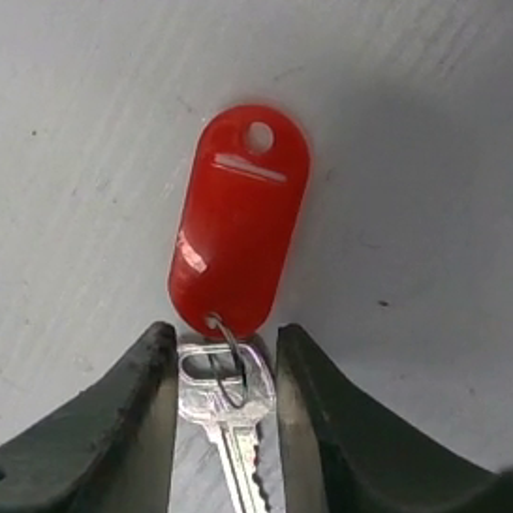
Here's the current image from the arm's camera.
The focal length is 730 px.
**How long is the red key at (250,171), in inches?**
1.8 in

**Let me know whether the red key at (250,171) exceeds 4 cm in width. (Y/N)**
N

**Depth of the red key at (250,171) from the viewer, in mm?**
136 mm

